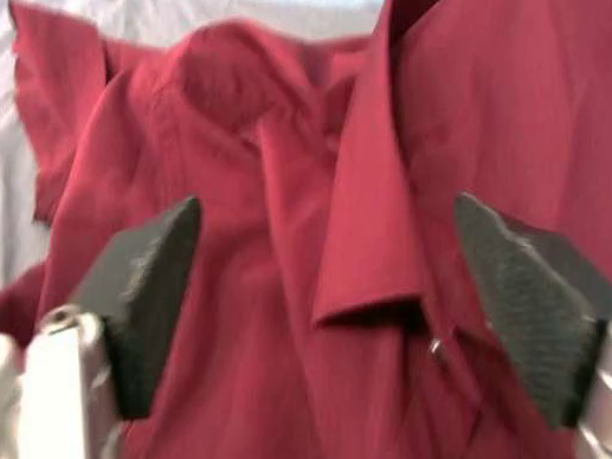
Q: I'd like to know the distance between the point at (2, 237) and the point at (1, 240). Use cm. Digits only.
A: 0.3
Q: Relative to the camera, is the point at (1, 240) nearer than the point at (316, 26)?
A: yep
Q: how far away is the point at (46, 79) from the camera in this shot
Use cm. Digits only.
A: 32.8
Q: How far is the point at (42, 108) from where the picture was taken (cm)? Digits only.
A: 33.0
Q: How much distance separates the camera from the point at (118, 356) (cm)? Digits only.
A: 7.2
